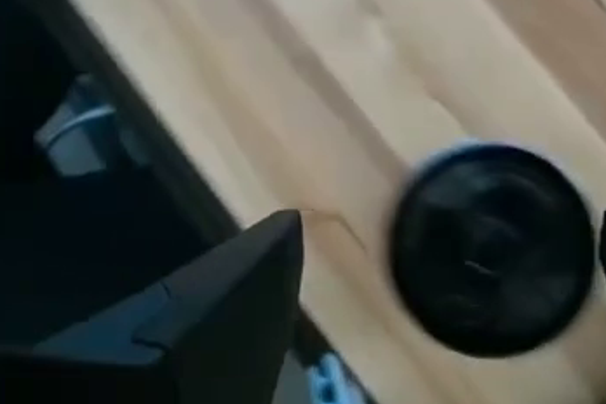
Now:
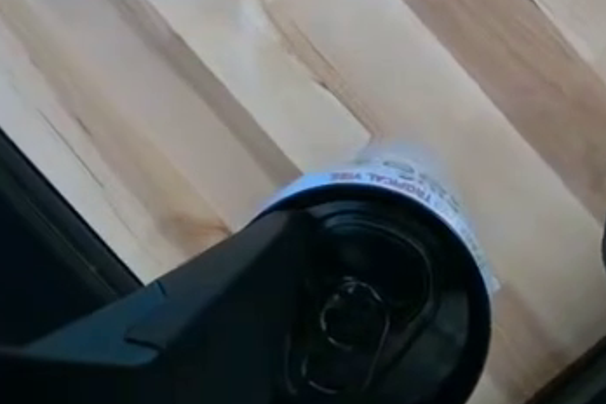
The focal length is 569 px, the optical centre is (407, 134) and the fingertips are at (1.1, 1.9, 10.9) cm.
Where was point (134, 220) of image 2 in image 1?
[266, 208]
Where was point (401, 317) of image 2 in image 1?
[521, 256]
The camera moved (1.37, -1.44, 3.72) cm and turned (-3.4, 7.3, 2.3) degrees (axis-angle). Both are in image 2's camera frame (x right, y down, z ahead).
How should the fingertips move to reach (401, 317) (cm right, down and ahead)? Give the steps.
Match in image 1: (521, 256)
Lens distortion: small
Without the rotation = (521, 256) rotated by (3.4, -7.3, -2.3) degrees = (450, 216)
Shift in y = 216 - 317 = -101 px
Pixels from centre = 216 - 134 = 82 px
Depth = (focal length × move down - pixels from centre × move ahead) / shift = (569 × (-1.44) - 82 × 3.72) / (-101) = (-819.36 - 305.04) / (-101) = -1124.4 / (-101) = 11.1 cm
Right of the camera = (x - centre x) × depth / focal length = (401 - 407) × 11.1 / 569 = -0.1 cm
Down from the camera = (y - centre y) × depth / focal length = (317 - 134) × 11.1 / 569 = 3.6 cm
Offset = (right, down, depth) - fingertips = (-0.1, 3.6, 11.1) - (1.1, 1.9, 10.9) = (-1.2, 1.7, 0.2) cm
Between the fingers? maybe
